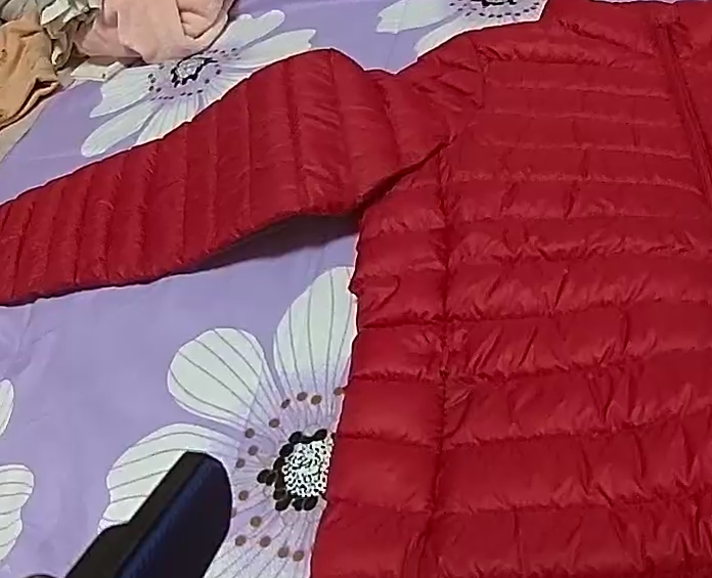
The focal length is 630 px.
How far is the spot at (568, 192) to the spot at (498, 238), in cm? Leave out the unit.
5.4

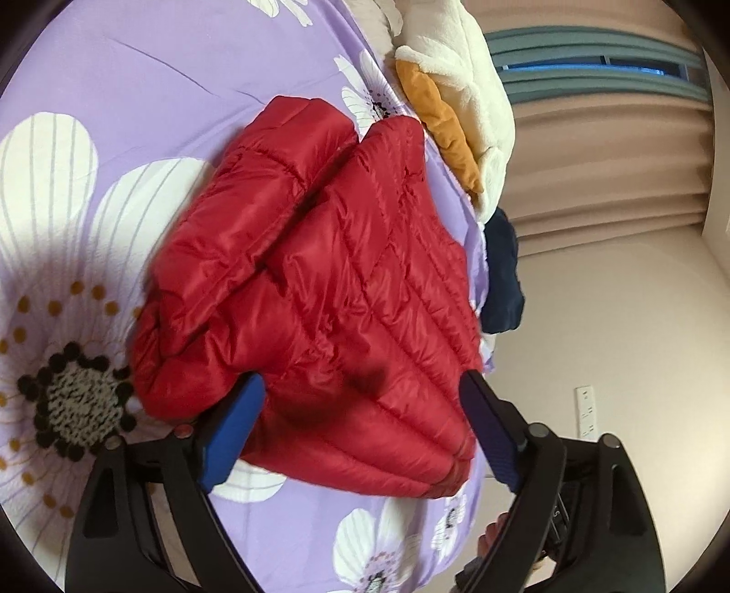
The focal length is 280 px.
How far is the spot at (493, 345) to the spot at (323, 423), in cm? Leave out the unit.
82.1

